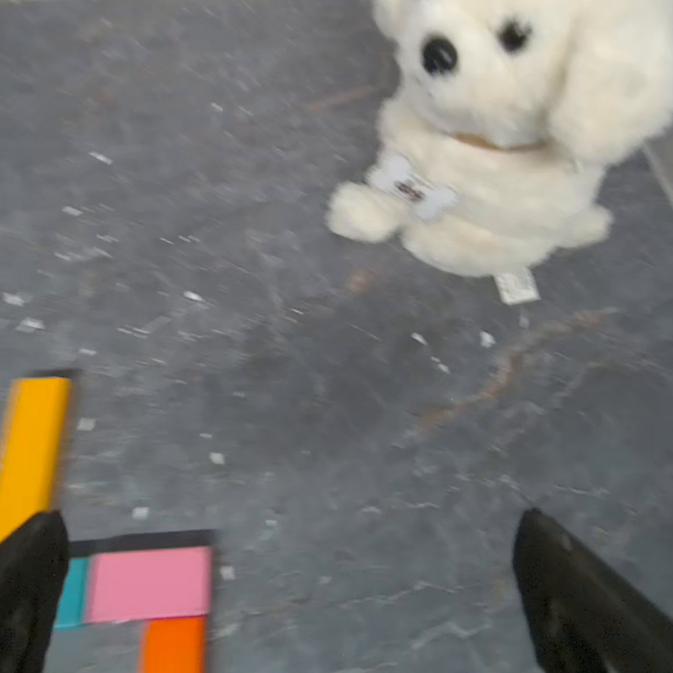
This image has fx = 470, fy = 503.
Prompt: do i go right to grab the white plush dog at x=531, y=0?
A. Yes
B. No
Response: A

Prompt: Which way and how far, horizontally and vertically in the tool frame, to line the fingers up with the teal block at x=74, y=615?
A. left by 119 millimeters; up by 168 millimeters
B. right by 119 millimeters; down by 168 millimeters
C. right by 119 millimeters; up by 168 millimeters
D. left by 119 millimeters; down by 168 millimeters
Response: D

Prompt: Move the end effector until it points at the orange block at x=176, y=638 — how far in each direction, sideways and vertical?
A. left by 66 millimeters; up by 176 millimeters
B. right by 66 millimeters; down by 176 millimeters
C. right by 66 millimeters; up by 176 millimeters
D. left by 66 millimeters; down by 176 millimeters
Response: D

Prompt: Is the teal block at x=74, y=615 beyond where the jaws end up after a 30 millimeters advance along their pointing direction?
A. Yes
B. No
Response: A

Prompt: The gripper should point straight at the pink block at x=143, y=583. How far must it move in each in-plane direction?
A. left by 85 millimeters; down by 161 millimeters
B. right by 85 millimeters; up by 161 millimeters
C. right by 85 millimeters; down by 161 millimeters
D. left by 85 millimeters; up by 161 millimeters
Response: A

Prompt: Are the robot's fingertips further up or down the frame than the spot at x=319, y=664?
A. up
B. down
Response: A

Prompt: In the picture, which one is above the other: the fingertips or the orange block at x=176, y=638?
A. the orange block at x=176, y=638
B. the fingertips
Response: B

